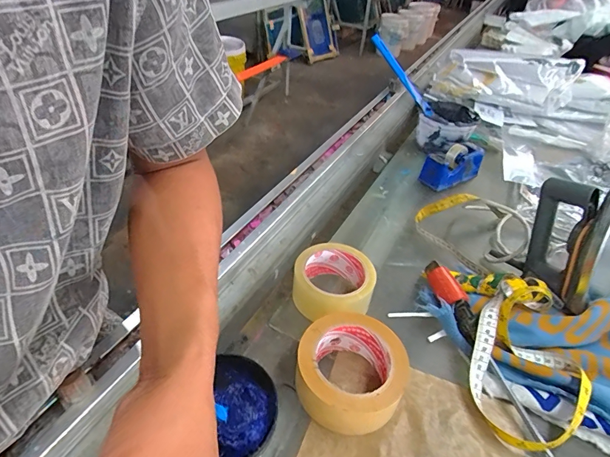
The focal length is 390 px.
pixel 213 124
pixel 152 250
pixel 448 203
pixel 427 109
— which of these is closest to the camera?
pixel 152 250

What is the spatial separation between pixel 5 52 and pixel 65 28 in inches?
1.21

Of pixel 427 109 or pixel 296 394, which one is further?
pixel 427 109

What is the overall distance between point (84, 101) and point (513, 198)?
29.48 inches

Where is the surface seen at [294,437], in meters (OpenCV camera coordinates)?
(-0.010, 0.203, 0.376)

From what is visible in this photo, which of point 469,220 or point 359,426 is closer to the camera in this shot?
point 359,426

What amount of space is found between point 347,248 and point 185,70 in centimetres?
30.5

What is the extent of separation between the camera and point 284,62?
274.4 cm

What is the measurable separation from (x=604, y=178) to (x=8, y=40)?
878 mm

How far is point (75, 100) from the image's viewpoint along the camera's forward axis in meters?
0.204

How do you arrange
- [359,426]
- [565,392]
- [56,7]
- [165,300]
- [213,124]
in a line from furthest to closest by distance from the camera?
[565,392] → [359,426] → [213,124] → [165,300] → [56,7]

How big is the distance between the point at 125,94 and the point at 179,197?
10.0 centimetres

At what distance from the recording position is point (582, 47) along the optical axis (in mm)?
1327

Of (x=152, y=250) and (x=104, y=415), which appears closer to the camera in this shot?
(x=152, y=250)

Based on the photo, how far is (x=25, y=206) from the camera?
0.213 m

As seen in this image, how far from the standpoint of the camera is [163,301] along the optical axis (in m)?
0.262

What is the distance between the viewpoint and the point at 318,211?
2.205 feet

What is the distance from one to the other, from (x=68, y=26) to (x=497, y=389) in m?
0.487

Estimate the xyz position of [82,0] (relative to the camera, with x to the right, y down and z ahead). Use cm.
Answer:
(-10.9, -11.2, 19.0)

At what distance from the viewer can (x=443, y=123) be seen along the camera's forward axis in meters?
0.793

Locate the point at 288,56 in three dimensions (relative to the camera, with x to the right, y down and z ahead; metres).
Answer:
(-0.114, -1.176, 2.641)

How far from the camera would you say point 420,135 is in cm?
85.3

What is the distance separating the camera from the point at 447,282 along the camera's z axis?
502mm
